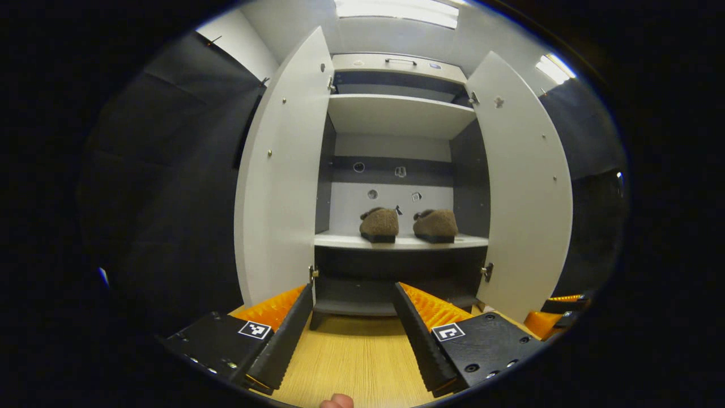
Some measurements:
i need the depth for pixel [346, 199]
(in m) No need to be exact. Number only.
0.65
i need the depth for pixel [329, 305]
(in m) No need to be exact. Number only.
0.43
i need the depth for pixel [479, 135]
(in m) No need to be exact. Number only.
0.43
